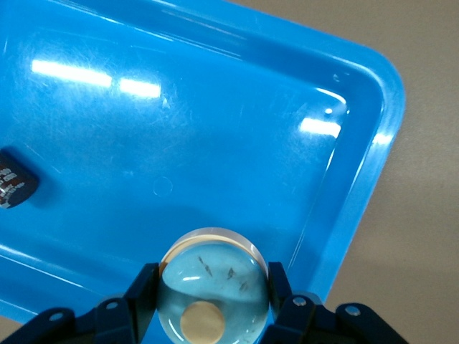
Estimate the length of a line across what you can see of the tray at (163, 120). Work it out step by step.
Physical span ≈ 27.4 cm
Edge pixels: (19, 160), (384, 160)
Span in the image = 384 - 19 = 365 px
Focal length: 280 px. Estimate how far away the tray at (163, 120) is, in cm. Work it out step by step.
Distance = focal length × physical span / span in the image = 280 × 27.4 / 365 = 21.0 cm
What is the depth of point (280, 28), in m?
0.165
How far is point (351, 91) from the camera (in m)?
0.186
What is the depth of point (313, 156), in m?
0.202
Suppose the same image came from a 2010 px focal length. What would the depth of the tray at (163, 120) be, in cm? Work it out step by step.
Distance = focal length × physical span / span in the image = 2010 × 27.4 / 365 = 150.9 cm
